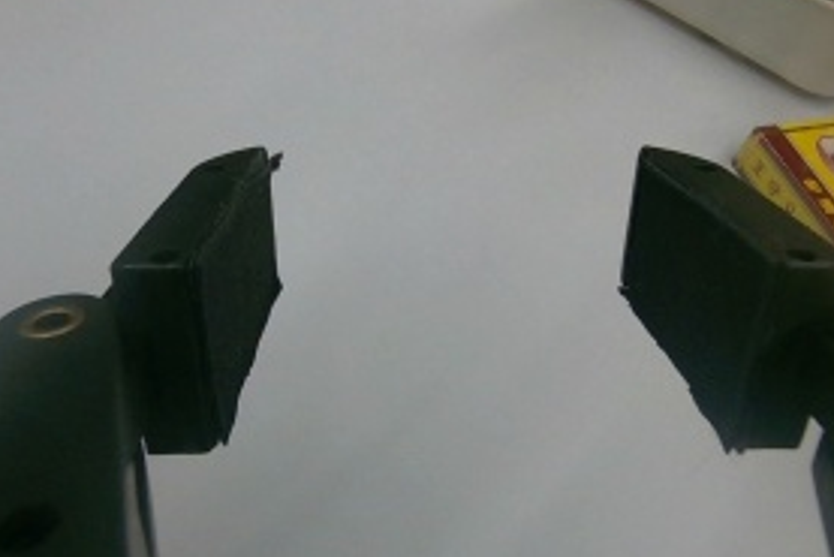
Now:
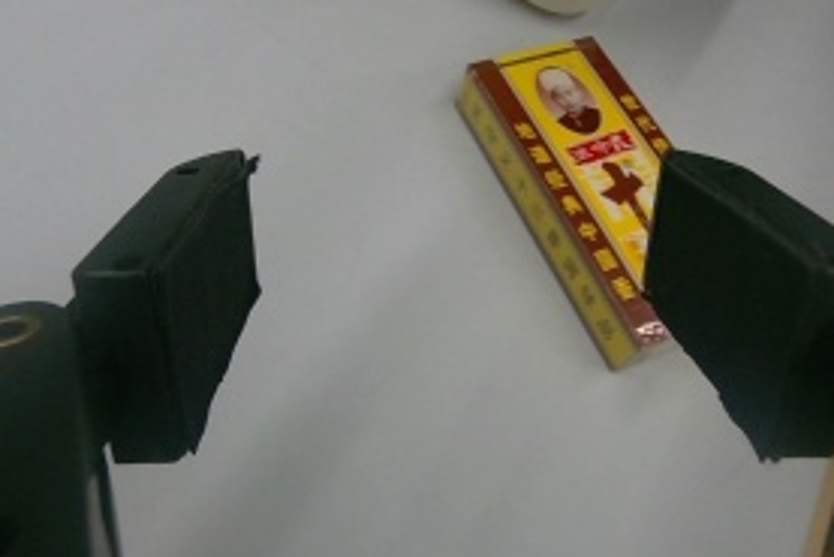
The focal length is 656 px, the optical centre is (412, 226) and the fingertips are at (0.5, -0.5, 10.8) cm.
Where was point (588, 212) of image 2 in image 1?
out of view
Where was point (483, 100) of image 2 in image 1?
[768, 158]
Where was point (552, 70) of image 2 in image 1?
[830, 139]
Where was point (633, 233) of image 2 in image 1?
out of view
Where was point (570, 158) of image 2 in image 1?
out of view
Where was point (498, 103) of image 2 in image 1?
[785, 161]
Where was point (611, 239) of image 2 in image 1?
out of view
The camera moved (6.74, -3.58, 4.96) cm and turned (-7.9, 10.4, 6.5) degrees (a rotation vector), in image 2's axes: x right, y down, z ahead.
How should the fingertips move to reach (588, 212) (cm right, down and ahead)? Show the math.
Same point in image 1: out of view, so can't triangulate
Estimated depth ~ 21.9 cm
Right of the camera = (x - centre x) * depth / focal length = (588 - 412) * 21.9 / 656 = 5.9 cm
Down from the camera = (y - centre y) * depth / focal length = (212 - 226) * 21.9 / 656 = -0.5 cm
From the fingertips = (right, down, depth) - fingertips = (5.9, -0.5, 21.9) - (0.5, -0.5, 10.8) = (5.4, 0.0, 11.1) cm
Between the fingers? no
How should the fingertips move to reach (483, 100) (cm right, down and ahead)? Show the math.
Same point in image 1: (768, 158)
Lens distortion: small
Corrected for the turn = (768, 158) rotated by (7.9, -10.4, -6.5) degrees = (619, 42)
Parallax in x = 619 - 483 = 136 px
Pixels from centre = 619 - 412 = 207 px
Depth = (focal length * move right - pixels from centre * move ahead) / parallax = (656 * 6.74 - 207 * 4.96) / 136 = (4421.44 - 1026.72) / 136 = 3394.72 / 136 = 25.0 cm
Right of the camera = (x - centre x) * depth / focal length = (483 - 412) * 25.0 / 656 = 2.7 cm
Down from the camera = (y - centre y) * depth / focal length = (100 - 226) * 25.0 / 656 = -4.8 cm
From the fingertips = (right, down, depth) - fingertips = (2.7, -4.8, 25.0) - (0.5, -0.5, 10.8) = (2.2, -4.3, 14.2) cm
Between the fingers? no
